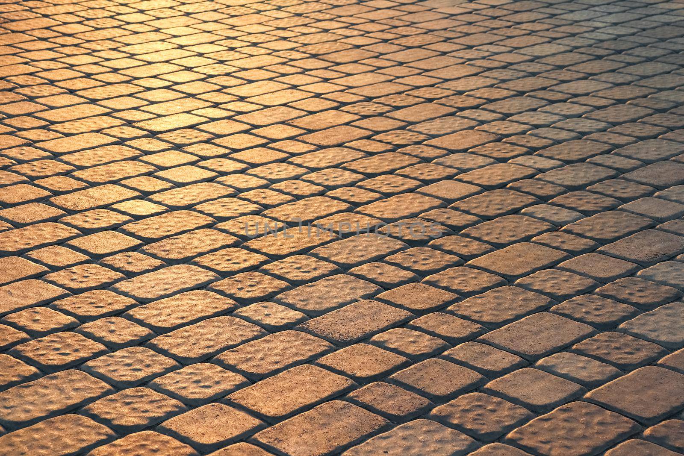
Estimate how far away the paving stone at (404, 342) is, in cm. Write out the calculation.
Endpoints: (369, 340), (449, 346)
Physical size ≈ 34.8 cm
Size in pixels = √((449 − 369)² + (346 − 340)²) = 80 px
Focal length ≈ 850 px
Distance = focal length × physical size ÷ size in pixels = 850 × 34.8 ÷ 80 = 369.7 cm
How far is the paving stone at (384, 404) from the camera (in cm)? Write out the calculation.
Endpoints: (345, 398), (433, 405)
Physical size ≈ 34.1 cm
Size in pixels = √((433 − 345)² + (405 − 398)²) = 88 px
Distance = focal length × physical size ÷ size in pixels = 850 × 34.1 ÷ 88 = 329.4 cm
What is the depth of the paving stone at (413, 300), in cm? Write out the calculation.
Endpoints: (375, 298), (461, 298)
Physical size ≈ 40.5 cm
Size in pixels = 461 − 375 = 86 px
Distance = focal length × physical size ÷ size in pixels = 850 × 40.5 ÷ 86 = 400.3 cm
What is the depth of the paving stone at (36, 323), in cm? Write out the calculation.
Endpoints: (1, 319), (80, 323)
Physical size ≈ 34.8 cm
Size in pixels = √((80 − 1)² + (323 − 319)²) = 79 px
Distance = focal length × physical size ÷ size in pixels = 850 × 34.8 ÷ 79 = 374.4 cm
